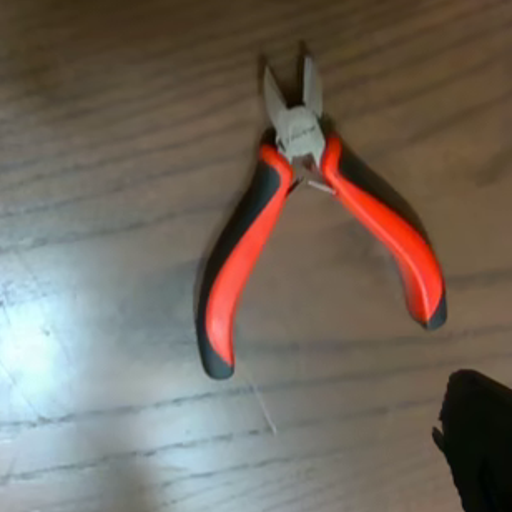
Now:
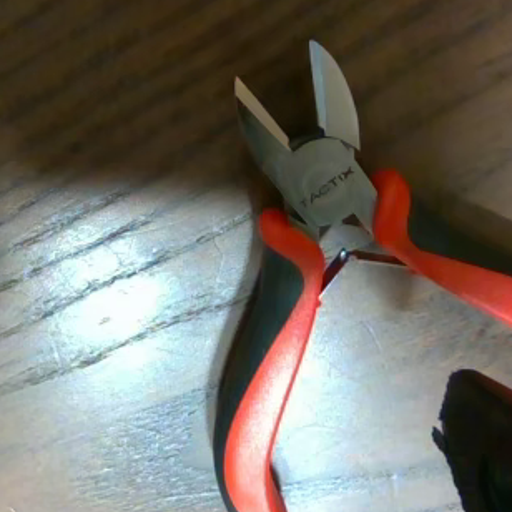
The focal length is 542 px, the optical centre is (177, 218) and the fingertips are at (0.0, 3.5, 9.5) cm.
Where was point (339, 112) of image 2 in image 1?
[314, 96]
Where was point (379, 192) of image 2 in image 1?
[326, 142]
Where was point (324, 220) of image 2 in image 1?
[296, 152]
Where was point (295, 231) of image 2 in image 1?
[279, 154]
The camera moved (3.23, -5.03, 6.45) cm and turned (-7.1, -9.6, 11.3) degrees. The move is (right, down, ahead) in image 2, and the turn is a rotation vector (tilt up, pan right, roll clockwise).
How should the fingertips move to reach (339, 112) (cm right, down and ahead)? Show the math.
In image 1: (314, 96)
Lens distortion: small
With the camera's turn undone = (314, 96) rotated by (7.1, 9.6, -11.3) degrees = (386, -23)
Disparity in y = -23 - 112 = -135 px
Pixels from centre = -23 - 218 = -241 px
Depth = (focal length · move down - pixels from centre · move ahead) / disparity = (542 · (-5.03) - (-241) · 6.45) / (-135) = (-2726.26 - (-1554.45)) / (-135) = -1171.81 / (-135) = 8.7 cm
Right of the camera = (x - centre x) · depth / focal length = (339 - 177) · 8.7 / 542 = 2.6 cm
Down from the camera = (y - centre y) · depth / focal length = (112 - 218) · 8.7 / 542 = -1.7 cm
From the fingertips = (right, down, depth) - fingertips = (2.6, -1.7, 8.7) - (0.0, 3.5, 9.5) = (2.6, -5.2, -0.8) cm
Between the fingers? no
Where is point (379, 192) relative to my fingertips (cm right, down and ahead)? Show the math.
In image 1: (326, 142)
Lens distortion: small
With the camera's turn undone = (326, 142) rotated by (7.1, 9.6, -11.3) degrees = (408, 25)
Disparity in y = 25 - 192 = -167 px
Pixels from centre = 25 - 218 = -193 px
Depth = (focal length · move down - pixels from centre · move ahead) / disparity = (542 · (-5.03) - (-193) · 6.45) / (-167) = (-2726.26 - (-1244.85)) / (-167) = -1481.41 / (-167) = 8.9 cm
Right of the camera = (x - centre x) · depth / focal length = (379 - 177) · 8.9 / 542 = 3.3 cm
Down from the camera = (y - centre y) · depth / focal length = (192 - 218) · 8.9 / 542 = -0.4 cm
From the fingertips = (right, down, depth) - fingertips = (3.3, -0.4, 8.9) - (0.0, 3.5, 9.5) = (3.3, -3.9, -0.6) cm
Between the fingers? no
